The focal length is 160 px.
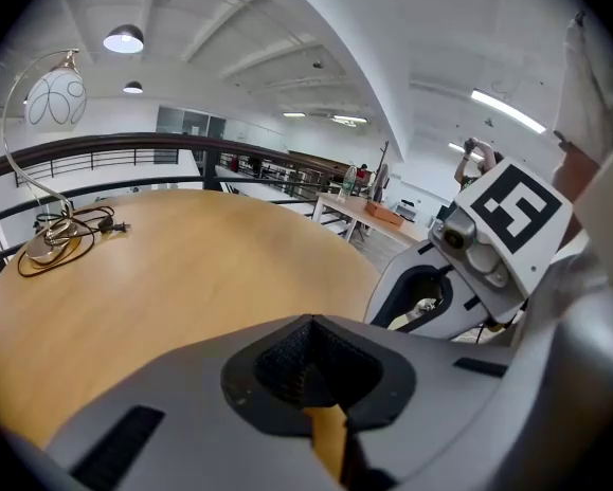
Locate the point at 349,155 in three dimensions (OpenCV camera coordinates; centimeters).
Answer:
(150.5, -313.2, 493.0)

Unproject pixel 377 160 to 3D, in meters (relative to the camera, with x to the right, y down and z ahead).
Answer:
(2.322, -2.774, 4.543)

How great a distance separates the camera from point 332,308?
0.916ft

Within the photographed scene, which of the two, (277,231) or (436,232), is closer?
(436,232)

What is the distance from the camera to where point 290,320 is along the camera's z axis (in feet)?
0.34

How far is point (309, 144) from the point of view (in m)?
5.40

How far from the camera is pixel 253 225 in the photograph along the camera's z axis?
47.4cm

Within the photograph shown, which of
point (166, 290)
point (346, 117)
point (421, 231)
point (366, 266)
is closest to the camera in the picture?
point (166, 290)

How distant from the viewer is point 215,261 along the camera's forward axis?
292 millimetres

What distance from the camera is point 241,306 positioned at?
230 millimetres

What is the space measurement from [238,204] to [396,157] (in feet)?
18.60

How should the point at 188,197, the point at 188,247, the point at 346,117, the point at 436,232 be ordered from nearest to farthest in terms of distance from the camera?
the point at 436,232 → the point at 188,247 → the point at 188,197 → the point at 346,117

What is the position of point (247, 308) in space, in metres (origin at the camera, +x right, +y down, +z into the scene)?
(-0.091, 0.098, 0.230)

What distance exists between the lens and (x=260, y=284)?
283mm

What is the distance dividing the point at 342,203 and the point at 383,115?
212.3 centimetres

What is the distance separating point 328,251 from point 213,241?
0.31 meters

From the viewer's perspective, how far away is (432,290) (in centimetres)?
14.0

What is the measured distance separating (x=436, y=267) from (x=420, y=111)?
16.429 ft

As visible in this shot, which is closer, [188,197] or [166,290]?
[166,290]

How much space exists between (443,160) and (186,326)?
609.5 cm

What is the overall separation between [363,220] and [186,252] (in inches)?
39.84

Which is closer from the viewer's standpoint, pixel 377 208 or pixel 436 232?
pixel 436 232

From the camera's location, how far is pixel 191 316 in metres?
0.18
